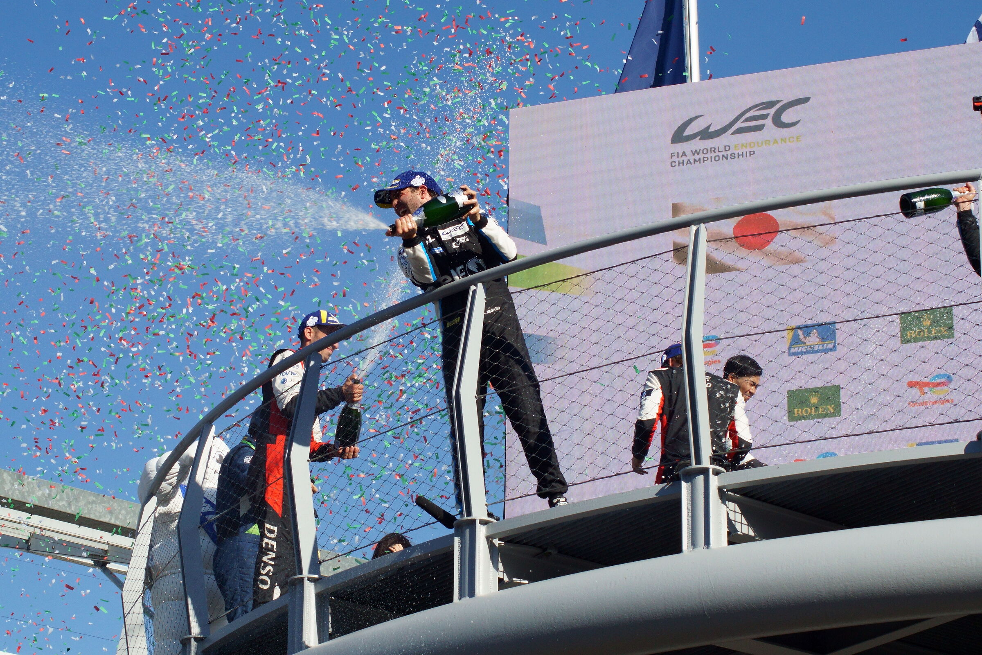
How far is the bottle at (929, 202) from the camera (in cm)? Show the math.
Edge pixels: (899, 207), (953, 195)
Actual size ≈ 25.4 cm
Size in pixels = sqrt((953 - 899)^2 + (207 - 195)^2) = 55 px
Focal length ≈ 2860 px
Distance from the camera = focal length * actual size / size in pixels = 2860 * 25.4 / 55 = 1320.8 cm
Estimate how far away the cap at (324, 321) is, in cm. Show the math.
Edge pixels: (299, 338), (344, 323)
Actual size ≈ 23.2 cm
Size in pixels = sqrt((344 - 299)^2 + (338 - 323)^2) = 47 px
Distance from the camera = focal length * actual size / size in pixels = 2860 * 23.2 / 47 = 1411.7 cm
